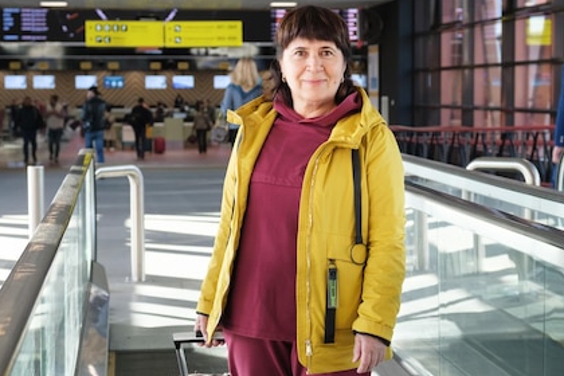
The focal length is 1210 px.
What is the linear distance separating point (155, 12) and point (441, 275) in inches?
943

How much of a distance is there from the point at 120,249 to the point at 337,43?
807 cm

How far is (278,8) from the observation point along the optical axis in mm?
28743

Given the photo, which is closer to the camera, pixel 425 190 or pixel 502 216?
pixel 502 216

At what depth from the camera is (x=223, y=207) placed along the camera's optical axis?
343cm

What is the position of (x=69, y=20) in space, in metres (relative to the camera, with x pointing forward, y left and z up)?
(28.33, 4.96, 3.89)

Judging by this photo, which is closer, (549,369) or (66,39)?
(549,369)

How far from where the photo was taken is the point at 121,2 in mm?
26604

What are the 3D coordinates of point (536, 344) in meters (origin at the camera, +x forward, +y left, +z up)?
(3.72, -0.79, -0.48)

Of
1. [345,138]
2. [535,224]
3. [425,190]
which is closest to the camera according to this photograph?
[345,138]

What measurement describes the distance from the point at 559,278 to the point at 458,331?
4.68 ft

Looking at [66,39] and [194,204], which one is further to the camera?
[66,39]

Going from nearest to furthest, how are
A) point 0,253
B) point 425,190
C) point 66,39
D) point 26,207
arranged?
point 425,190 < point 0,253 < point 26,207 < point 66,39

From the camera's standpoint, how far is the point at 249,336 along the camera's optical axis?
125 inches

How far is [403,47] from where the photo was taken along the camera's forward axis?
26.7 m

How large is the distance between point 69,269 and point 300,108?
219 cm

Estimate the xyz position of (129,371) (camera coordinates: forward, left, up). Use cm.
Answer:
(705, 89, -107)

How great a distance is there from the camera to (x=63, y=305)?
460 cm

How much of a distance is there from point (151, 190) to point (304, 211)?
1525 cm

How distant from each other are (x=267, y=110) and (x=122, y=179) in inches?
700

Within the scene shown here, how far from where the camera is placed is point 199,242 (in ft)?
38.0

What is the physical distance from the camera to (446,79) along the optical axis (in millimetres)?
24464

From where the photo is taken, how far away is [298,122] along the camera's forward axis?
323 centimetres
